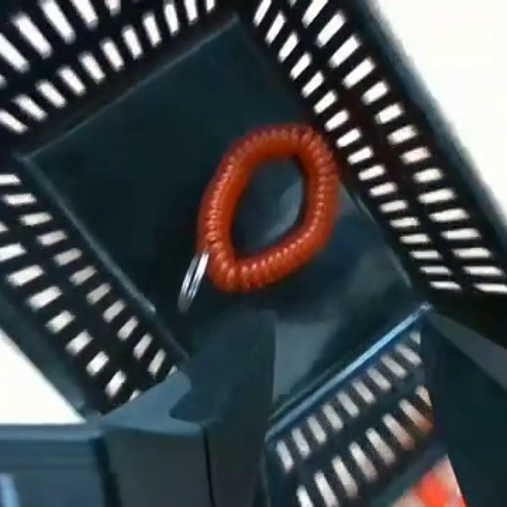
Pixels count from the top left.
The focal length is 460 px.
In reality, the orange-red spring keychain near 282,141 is 44 mm wide.
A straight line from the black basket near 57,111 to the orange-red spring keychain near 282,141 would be 70 mm long.
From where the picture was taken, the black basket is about 138 mm away.
